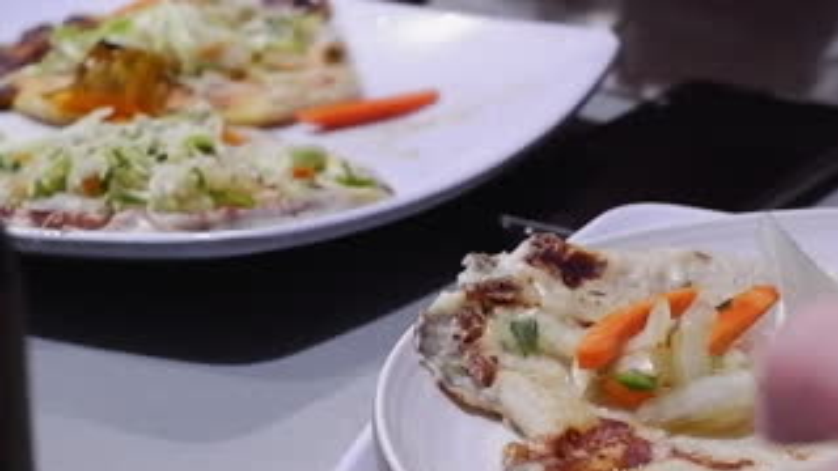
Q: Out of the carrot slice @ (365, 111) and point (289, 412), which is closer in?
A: point (289, 412)
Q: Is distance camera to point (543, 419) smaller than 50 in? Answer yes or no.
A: yes
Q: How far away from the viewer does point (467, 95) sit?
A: ~40.6 in
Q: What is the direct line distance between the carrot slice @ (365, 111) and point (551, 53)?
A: ~3.3 in
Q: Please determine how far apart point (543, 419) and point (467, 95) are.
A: ~13.4 in
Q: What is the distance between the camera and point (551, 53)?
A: ~41.3 in
